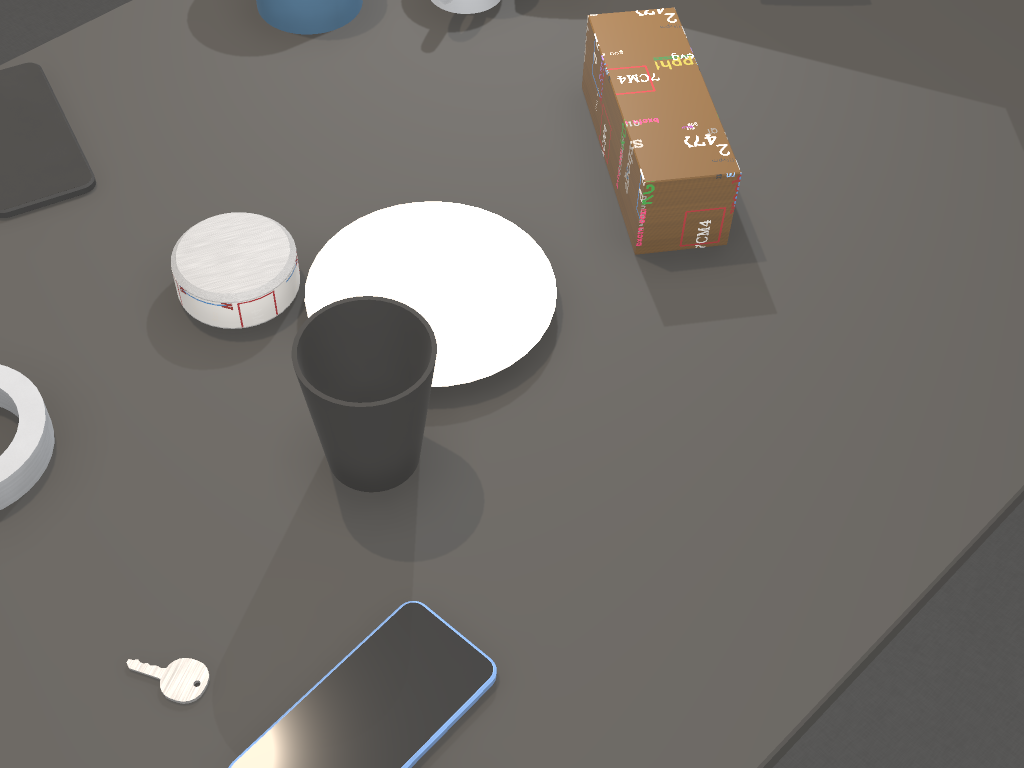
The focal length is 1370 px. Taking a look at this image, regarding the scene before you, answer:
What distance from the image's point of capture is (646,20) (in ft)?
3.445

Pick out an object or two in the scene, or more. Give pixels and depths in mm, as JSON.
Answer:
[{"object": "cup", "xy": [364, 370], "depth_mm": 860}, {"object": "key", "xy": [177, 678], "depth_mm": 773}]

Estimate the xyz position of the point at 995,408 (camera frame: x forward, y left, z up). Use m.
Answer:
(0.913, -0.321, -0.016)

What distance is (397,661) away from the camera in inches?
30.59

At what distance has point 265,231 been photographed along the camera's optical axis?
949mm

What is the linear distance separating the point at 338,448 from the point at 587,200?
316mm

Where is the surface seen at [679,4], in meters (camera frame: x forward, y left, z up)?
(1.182, -0.144, 0.326)

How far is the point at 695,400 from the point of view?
911 mm

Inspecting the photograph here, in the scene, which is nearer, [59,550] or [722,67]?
[59,550]

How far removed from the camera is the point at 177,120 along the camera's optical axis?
3.516 ft

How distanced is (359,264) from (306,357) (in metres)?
0.169

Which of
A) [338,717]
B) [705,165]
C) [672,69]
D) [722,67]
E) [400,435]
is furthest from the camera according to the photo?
[722,67]

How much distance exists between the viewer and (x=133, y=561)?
2.700 ft

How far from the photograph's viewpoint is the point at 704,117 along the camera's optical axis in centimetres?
98.1

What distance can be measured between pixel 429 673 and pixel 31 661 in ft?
0.744

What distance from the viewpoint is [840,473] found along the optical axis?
34.51 inches

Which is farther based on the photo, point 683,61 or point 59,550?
point 683,61

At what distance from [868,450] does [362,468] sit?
12.84 inches
